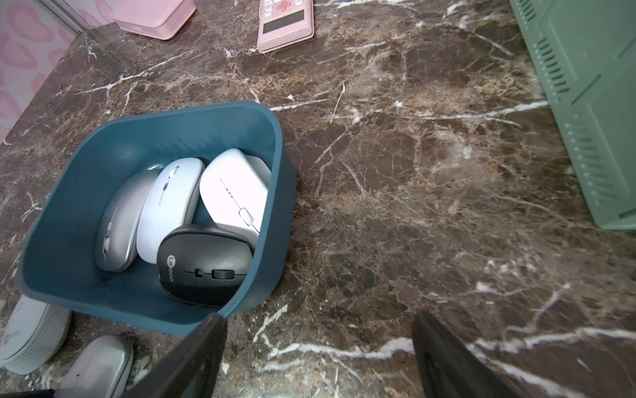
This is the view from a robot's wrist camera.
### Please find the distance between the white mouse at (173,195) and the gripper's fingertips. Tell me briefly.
Distance is 20.5 centimetres.

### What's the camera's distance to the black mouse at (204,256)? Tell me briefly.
It's about 17.5 centimetres away.

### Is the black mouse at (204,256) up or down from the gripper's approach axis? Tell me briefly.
Move the gripper down.

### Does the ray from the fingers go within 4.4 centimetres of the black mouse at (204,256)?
no

